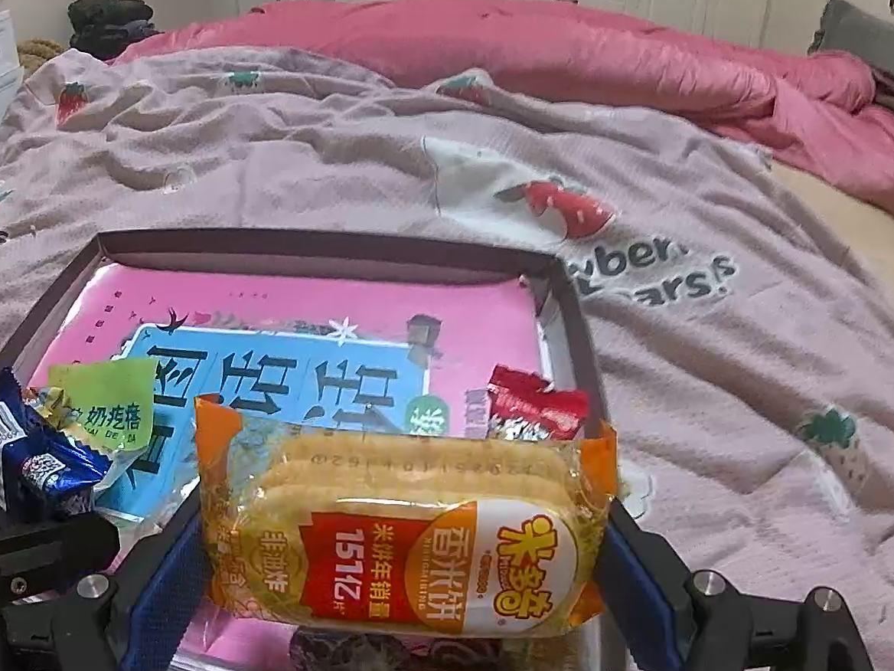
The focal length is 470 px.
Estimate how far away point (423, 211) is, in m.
0.332
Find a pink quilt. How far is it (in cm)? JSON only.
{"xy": [524, 50], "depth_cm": 52.3}
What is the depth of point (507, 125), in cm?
38.0
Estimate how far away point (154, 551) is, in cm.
7.9
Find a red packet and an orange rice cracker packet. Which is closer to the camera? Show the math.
Red packet: pixel (531, 411), depth ~ 15.8 cm
Orange rice cracker packet: pixel (409, 540), depth ~ 8.7 cm
Comparison: 8.7 < 15.8
Answer: orange rice cracker packet
